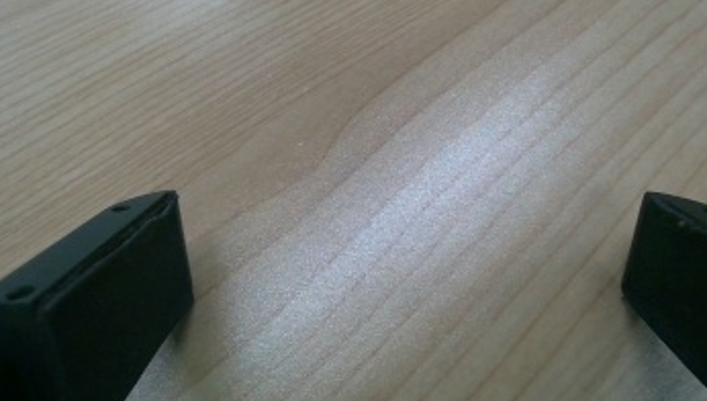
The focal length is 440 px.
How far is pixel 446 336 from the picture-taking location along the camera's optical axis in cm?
9.1

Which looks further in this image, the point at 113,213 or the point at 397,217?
the point at 397,217

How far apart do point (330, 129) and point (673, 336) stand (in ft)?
0.275

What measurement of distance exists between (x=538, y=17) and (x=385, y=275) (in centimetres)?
8.8

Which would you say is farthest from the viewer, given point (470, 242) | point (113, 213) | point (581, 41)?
point (581, 41)

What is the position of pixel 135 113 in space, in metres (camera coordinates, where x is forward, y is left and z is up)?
(0.116, 0.055, 0.022)

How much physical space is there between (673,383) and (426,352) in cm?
5.1

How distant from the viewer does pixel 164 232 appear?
7.8 centimetres

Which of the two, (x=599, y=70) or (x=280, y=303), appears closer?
(x=280, y=303)

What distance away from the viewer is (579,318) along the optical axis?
91 millimetres

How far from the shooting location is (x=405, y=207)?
4.05 inches

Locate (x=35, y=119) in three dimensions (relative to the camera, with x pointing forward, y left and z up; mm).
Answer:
(116, 80, 20)

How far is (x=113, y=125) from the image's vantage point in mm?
115

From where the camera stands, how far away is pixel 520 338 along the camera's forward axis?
90mm

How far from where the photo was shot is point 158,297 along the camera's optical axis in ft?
0.251

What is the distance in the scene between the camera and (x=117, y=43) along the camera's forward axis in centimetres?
12.6

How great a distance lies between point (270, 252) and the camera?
100mm

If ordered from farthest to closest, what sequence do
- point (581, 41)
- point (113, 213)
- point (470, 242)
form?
point (581, 41)
point (470, 242)
point (113, 213)

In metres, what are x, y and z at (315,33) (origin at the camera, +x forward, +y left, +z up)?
(0.126, 0.010, 0.047)

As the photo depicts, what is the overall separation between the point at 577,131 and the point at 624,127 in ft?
0.041

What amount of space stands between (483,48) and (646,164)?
5.2cm

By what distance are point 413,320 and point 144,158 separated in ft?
0.247
